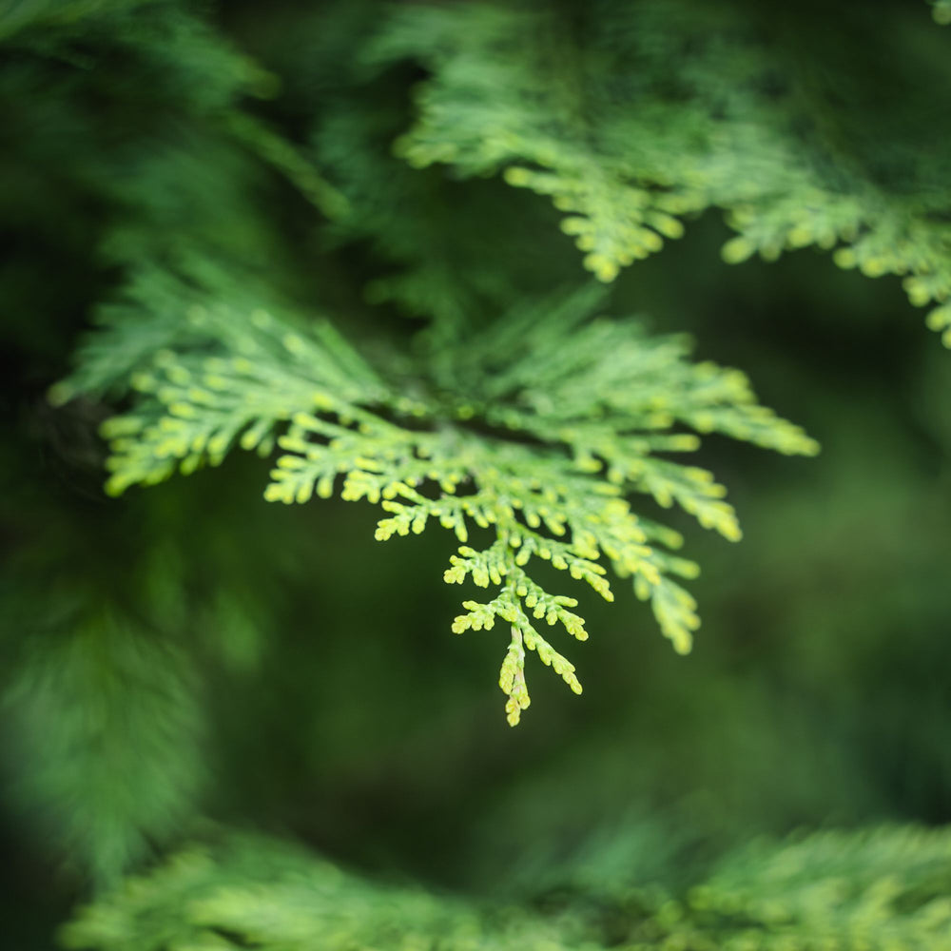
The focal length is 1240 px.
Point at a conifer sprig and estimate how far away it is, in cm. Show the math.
Position in the image: (469, 448)
Edge pixels: (132, 385), (811, 448)
Size in pixels = sqrt((811 - 132)**2 + (448 - 385)**2) = 682 px
Actual size ~ 11.0 cm
Depth = focal length * actual size / size in pixels = 1240 * 11.0 / 682 = 20.0 cm
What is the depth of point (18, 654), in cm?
23.6
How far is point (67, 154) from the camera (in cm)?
24.4
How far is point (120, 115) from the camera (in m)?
0.261
